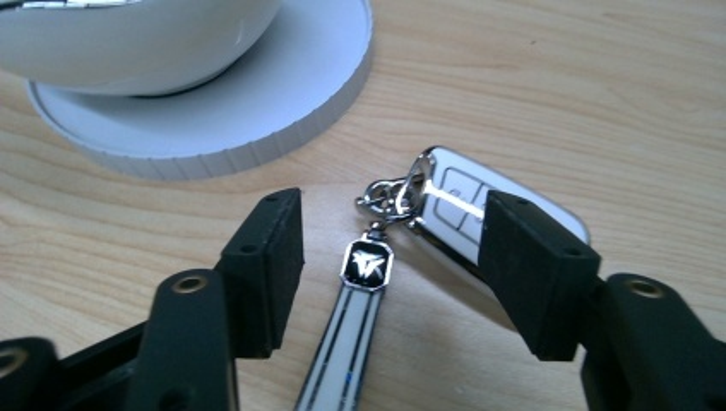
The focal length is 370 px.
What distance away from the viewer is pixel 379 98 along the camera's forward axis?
0.179 metres

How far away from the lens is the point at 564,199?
0.152 meters

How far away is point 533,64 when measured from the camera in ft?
0.626

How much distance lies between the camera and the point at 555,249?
7.2 cm

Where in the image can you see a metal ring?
(387, 197)

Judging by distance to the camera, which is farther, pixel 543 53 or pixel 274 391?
pixel 543 53

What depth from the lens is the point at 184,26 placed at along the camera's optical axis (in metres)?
0.116

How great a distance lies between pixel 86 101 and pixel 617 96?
246mm

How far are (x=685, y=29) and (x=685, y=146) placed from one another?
0.087m

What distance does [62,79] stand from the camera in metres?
0.123

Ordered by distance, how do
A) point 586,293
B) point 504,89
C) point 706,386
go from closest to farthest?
1. point 706,386
2. point 586,293
3. point 504,89

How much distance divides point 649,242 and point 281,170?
0.149m

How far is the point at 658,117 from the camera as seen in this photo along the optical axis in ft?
0.567

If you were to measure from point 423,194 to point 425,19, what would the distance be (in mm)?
128

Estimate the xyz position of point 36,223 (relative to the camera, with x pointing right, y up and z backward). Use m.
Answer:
(-0.131, -0.007, -0.148)

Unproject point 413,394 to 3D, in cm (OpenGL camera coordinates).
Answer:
(1.6, -6.0, -11.7)

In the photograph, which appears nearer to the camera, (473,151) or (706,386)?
(706,386)

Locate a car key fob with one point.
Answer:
(478, 206)

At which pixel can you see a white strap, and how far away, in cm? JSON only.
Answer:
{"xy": [351, 329], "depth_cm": 11.9}

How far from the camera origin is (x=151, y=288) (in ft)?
0.442
